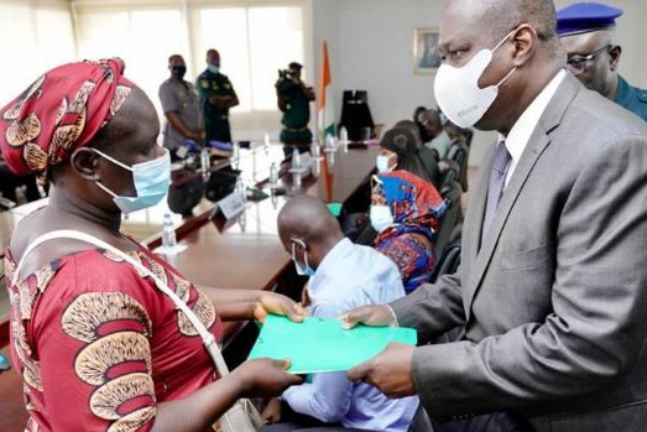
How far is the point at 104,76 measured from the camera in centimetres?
90

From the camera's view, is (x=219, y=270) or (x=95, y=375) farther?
(x=219, y=270)

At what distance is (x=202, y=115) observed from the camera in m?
6.54

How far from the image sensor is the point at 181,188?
13.3 feet

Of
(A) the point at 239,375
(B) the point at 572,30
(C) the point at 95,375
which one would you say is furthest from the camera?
(B) the point at 572,30

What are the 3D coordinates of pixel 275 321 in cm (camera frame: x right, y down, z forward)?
(-11, 25, 133)

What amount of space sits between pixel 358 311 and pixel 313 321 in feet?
0.35

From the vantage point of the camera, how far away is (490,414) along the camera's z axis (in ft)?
3.24

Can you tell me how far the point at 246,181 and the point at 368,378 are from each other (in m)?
3.49

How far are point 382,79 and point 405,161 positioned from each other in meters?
6.21

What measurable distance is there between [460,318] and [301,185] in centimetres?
299

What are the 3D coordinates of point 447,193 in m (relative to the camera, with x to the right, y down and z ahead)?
(0.79, -0.14, 3.50)

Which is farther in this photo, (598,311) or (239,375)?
(239,375)

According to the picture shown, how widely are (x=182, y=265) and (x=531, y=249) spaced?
1788mm

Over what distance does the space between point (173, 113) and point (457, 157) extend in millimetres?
2958

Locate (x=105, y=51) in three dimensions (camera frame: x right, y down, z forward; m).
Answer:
(-3.76, -2.85, 9.87)

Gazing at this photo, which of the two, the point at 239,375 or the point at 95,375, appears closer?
the point at 95,375

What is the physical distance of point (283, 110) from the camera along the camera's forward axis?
22.9ft

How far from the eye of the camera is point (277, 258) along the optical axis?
2.50 m

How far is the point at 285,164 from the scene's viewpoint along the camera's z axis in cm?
517

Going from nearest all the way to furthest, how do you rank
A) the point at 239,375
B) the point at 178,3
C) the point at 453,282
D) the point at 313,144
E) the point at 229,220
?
the point at 239,375 < the point at 453,282 < the point at 229,220 < the point at 313,144 < the point at 178,3

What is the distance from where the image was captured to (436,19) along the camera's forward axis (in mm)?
9260

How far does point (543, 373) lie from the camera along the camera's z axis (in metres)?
0.85
